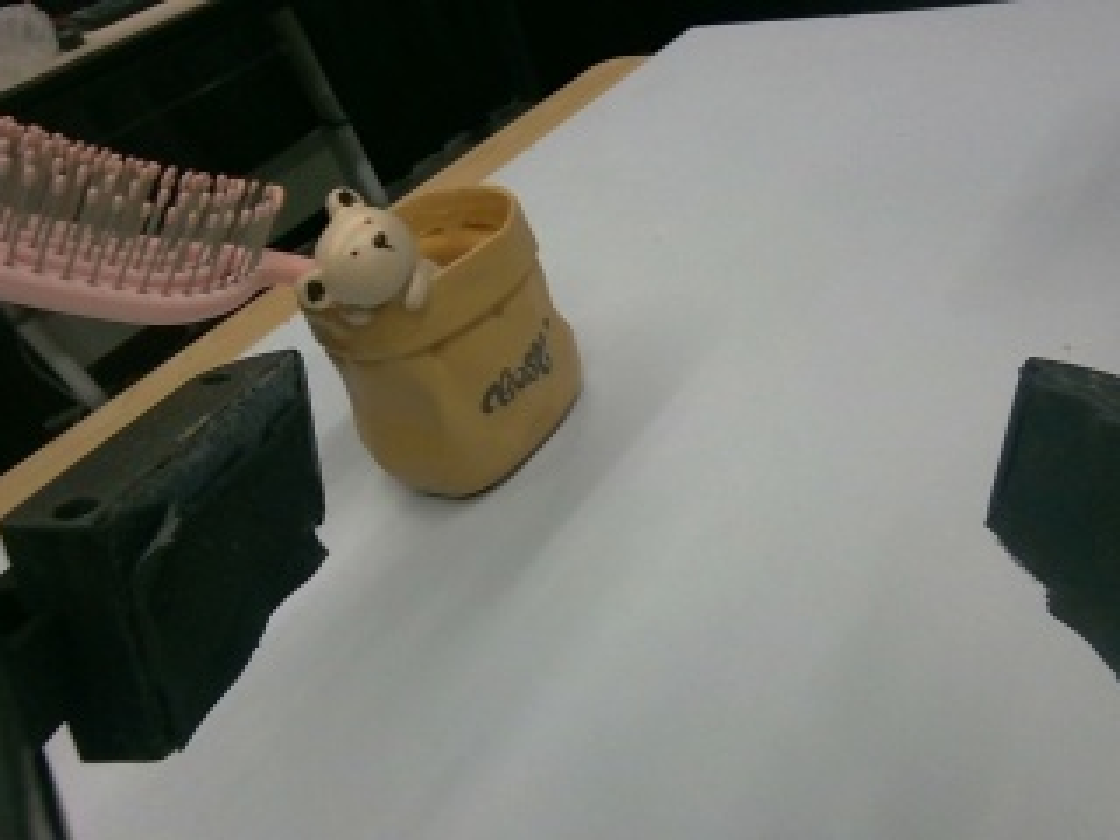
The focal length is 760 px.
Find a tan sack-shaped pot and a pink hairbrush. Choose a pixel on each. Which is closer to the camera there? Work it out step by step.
Tan sack-shaped pot: pixel (460, 362), depth ≈ 23.1 cm
Pink hairbrush: pixel (12, 215), depth ≈ 15.5 cm
Depths: 15.5 < 23.1
Closer to the camera: pink hairbrush
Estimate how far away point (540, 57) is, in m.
1.437
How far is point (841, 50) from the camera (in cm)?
47.1
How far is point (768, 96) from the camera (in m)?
0.452
